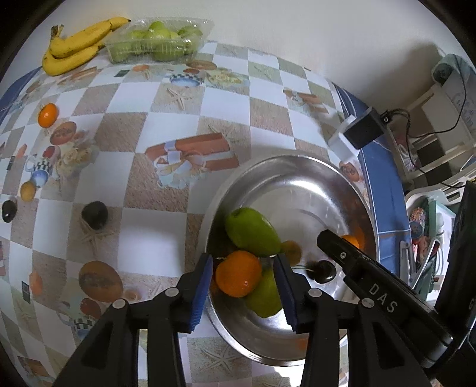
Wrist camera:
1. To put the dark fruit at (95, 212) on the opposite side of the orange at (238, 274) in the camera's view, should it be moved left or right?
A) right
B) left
A
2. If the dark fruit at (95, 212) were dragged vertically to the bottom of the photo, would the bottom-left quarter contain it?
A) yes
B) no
A
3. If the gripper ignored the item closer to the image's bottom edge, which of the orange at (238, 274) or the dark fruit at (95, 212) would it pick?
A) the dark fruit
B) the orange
A
